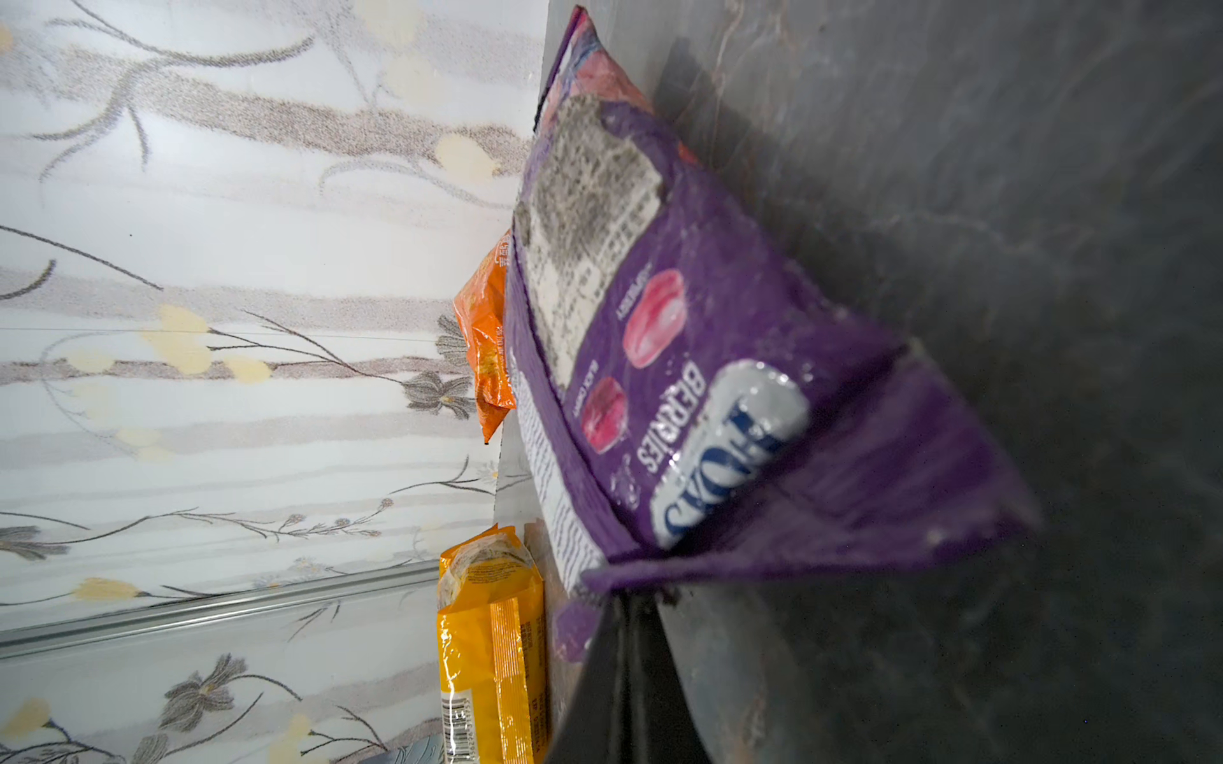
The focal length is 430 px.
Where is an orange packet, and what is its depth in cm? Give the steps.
Pixel: (481, 295)
Edges: (481, 262), (487, 442)
Apparent span = sqrt((487 - 481)**2 + (442 - 262)**2) = 180 px
Real span ~ 14.4 cm
Distance from the camera = focal length * real span / apparent span = 430 * 14.4 / 180 = 34.4 cm
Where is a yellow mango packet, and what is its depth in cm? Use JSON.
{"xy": [490, 587], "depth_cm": 29.1}
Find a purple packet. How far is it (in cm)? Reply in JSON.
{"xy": [698, 377], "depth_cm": 6.3}
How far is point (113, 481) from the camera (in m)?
0.522
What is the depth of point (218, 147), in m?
0.316
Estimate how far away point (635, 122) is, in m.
0.087
